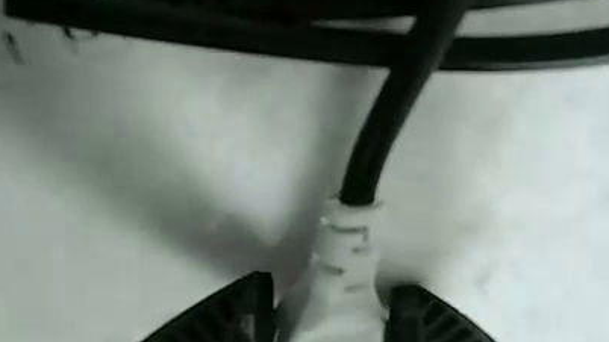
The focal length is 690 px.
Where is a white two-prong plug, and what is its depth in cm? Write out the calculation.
Position in the image: (326, 318)
Endpoints: (281, 314), (385, 314)
Span in pixels = 385 - 281 = 104 px
Actual span: about 1.8 cm
Depth = focal length * actual span / span in pixels = 690 * 1.8 / 104 = 11.9 cm
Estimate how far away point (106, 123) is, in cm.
10.7
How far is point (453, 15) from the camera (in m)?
0.083
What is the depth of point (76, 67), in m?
0.102
